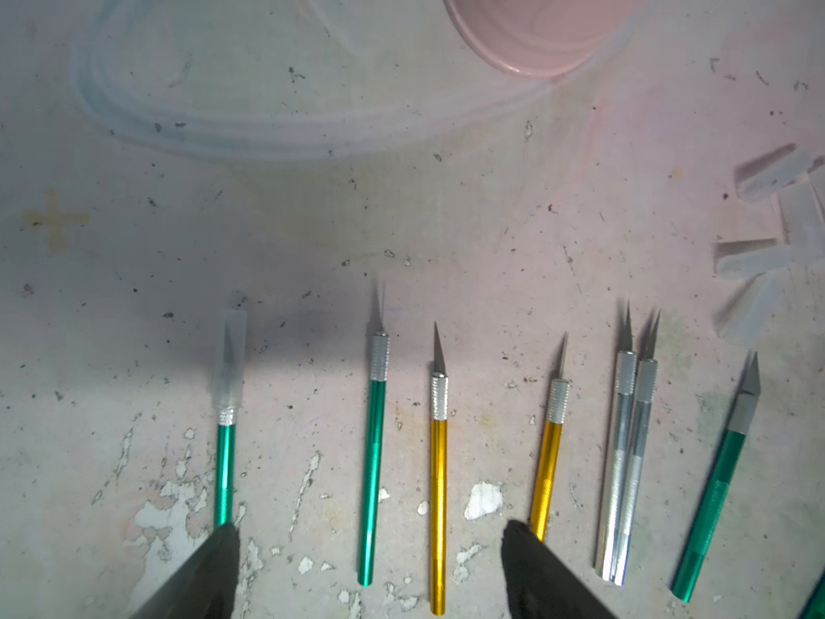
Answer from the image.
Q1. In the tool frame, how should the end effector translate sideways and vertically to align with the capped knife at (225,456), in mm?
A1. Shift 64 millimeters to the left and 28 millimeters down.

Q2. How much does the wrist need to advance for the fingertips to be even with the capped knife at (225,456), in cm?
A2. Estimated 5.2 centimeters.

